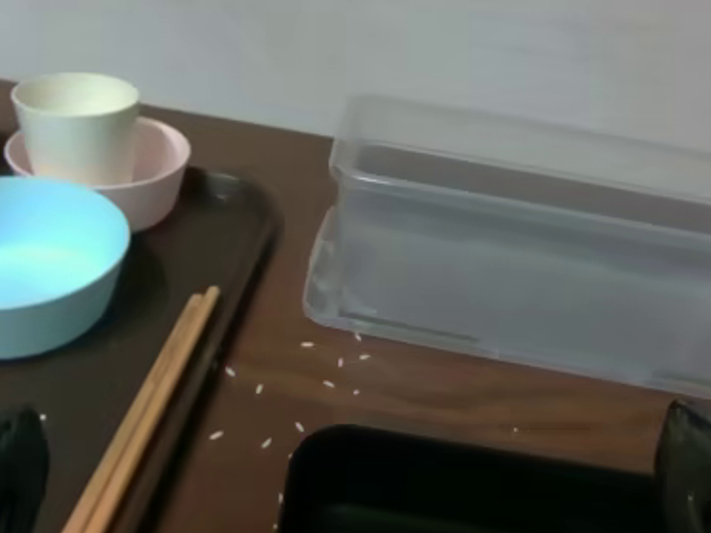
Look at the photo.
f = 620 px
Does a forward move of 0.14 meters take the gripper's fingertips past the small white cup at [71, 157]? Answer: No
Moving the black tray at [203, 251] toward the small white cup at [71, 157]: up or down, as seen in the picture? Answer: Up
which direction does the black tray at [203, 251] need to be dragged to reach the small white cup at [71, 157], right or left? Answer: Left
